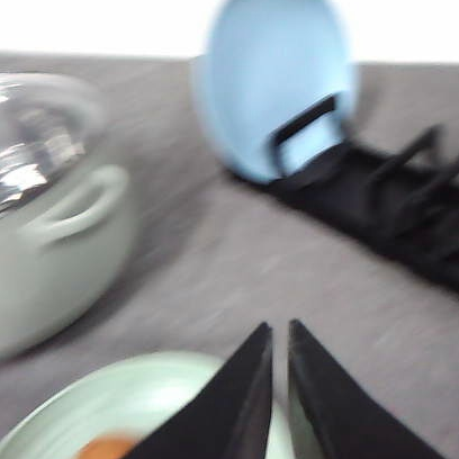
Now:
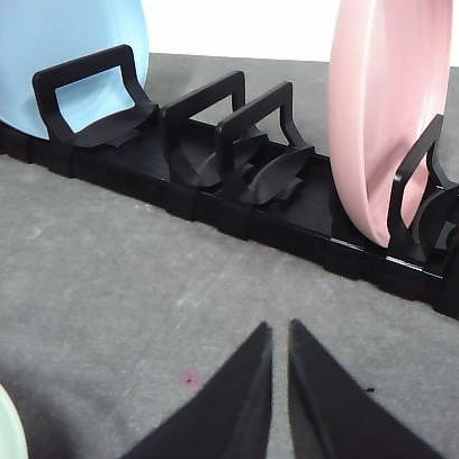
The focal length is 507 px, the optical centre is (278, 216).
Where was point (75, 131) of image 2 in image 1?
[295, 169]
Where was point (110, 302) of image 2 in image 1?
[328, 335]
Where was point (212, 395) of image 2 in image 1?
on the gripper
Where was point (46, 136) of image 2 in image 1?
[271, 179]
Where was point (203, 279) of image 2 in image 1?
[396, 322]
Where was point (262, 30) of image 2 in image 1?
[451, 36]
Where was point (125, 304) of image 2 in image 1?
[339, 338]
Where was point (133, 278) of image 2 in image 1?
[343, 315]
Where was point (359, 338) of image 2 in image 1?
out of view
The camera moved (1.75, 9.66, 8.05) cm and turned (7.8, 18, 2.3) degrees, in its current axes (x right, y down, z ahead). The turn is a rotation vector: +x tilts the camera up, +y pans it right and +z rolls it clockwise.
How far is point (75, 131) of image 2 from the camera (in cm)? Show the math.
Same point in image 1: (295, 169)
Lens distortion: small
With the camera's turn undone = (295, 169) rotated by (-7.8, -18, -2.3) degrees = (131, 241)
Parallax in y = 241 - 131 = 110 px
Pixels from centre = 241 - 216 = 25 px
Depth = (focal length * move down - pixels from centre * move ahead) / parallax = (507 * 9.66 - 25 * 8.05) / 110 = (4897.62 - 201.25) / 110 = 4696.37 / 110 = 42.7 cm
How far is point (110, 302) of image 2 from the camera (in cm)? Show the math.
Same point in image 1: (328, 335)
Lens distortion: small
With the camera's turn undone = (328, 335) rotated by (-7.8, -18, -2.3) degrees = (172, 415)
Parallax in y = 415 - 302 = 113 px
Pixels from centre = 415 - 216 = 199 px
Depth = (focal length * move down - pixels from centre * move ahead) / parallax = (507 * 9.66 - 199 * 8.05) / 113 = (4897.62 - 1601.95) / 113 = 3295.67 / 113 = 29.2 cm
